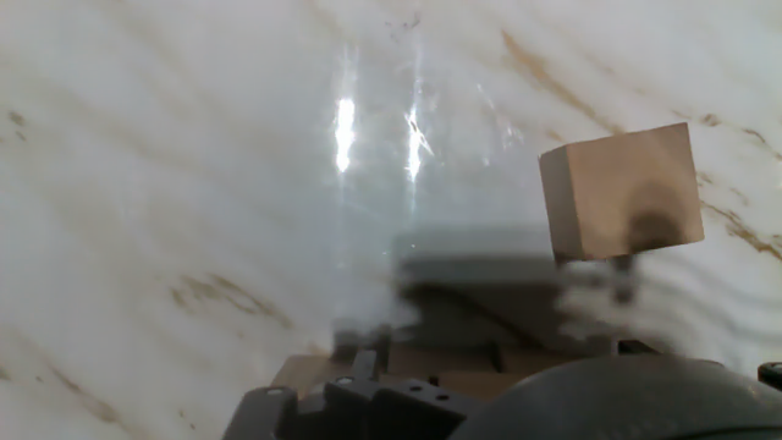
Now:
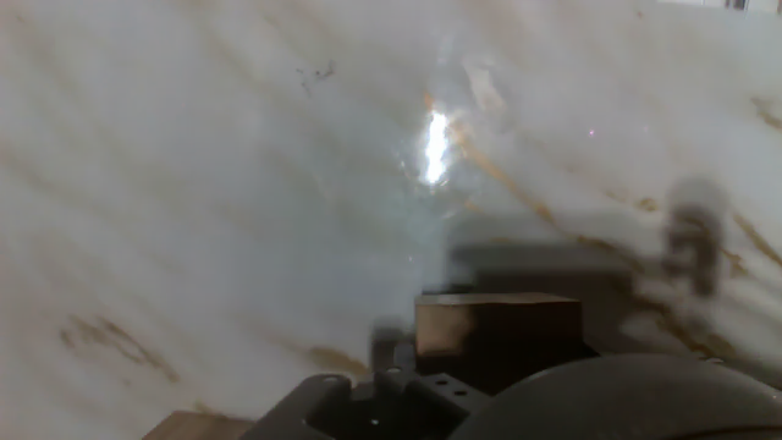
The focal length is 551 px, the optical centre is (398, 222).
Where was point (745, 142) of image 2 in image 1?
out of view
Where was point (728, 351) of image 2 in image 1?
out of view
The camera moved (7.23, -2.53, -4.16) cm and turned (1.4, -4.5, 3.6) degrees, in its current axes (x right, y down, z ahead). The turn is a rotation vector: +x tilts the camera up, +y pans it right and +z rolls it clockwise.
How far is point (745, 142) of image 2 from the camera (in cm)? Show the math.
Same point in image 1: out of view, so can't triangulate
Depth by eye ≈ 34.3 cm
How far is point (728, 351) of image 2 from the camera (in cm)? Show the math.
Same point in image 1: out of view, so can't triangulate
Depth by eye ≈ 34.7 cm
